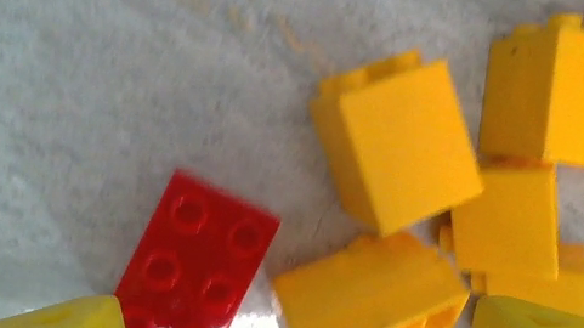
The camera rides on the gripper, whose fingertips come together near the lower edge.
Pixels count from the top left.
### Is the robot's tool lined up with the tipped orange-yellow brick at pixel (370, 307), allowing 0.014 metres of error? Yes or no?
No

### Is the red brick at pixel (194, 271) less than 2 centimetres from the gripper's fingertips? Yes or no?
No

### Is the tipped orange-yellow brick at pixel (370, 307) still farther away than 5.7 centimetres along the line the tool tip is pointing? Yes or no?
No

